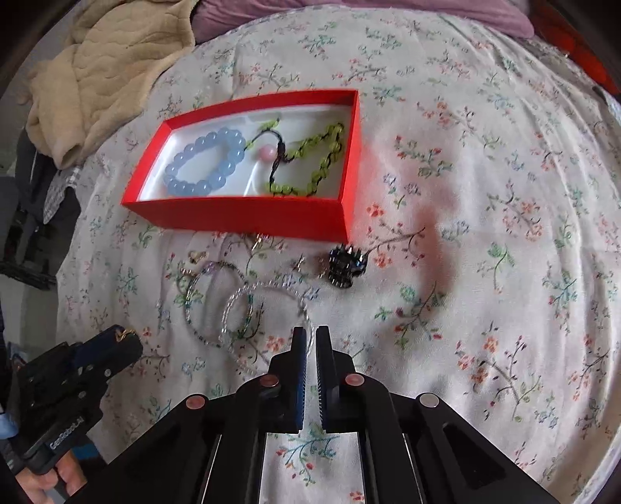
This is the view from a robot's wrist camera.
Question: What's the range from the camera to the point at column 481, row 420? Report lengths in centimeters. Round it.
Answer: 10 centimeters

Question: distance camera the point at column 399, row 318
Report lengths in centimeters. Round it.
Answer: 13 centimeters

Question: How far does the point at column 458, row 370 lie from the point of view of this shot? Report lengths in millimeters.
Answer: 115 millimeters

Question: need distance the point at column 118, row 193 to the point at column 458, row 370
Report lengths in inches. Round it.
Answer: 17 inches

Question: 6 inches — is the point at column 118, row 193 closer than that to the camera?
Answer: no

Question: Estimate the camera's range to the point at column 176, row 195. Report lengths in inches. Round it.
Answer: 6 inches

